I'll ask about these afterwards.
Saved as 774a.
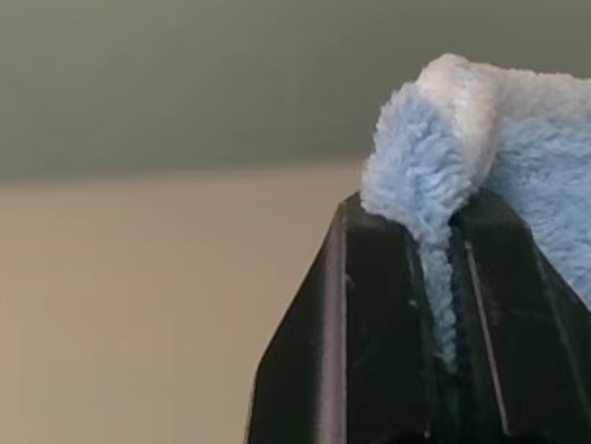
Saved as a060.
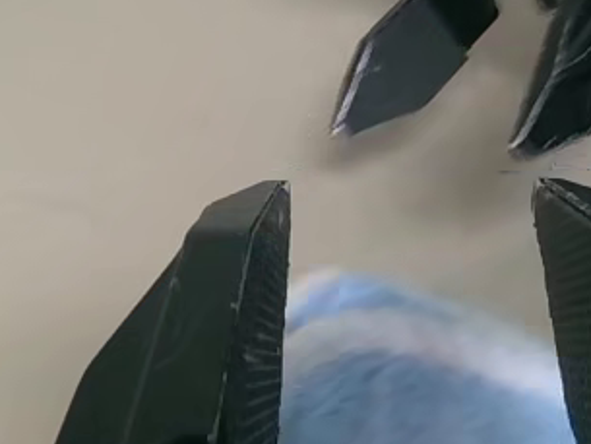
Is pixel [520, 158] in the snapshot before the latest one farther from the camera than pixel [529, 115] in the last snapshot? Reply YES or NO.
NO

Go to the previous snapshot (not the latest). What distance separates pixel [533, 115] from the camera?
approximately 8.9 centimeters

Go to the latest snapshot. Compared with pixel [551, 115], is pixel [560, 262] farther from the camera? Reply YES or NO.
NO

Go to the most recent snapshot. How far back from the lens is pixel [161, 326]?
approximately 7.2 centimeters

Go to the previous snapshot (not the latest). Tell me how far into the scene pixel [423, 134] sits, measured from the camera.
approximately 8.4 centimeters

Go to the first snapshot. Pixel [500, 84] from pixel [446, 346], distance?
approximately 3.2 centimeters

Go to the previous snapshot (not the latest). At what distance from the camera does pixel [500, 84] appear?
approximately 8.9 centimeters

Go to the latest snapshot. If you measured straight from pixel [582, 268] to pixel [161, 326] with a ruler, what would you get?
approximately 4.7 centimeters

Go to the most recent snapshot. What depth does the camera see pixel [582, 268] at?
approximately 8.6 centimeters

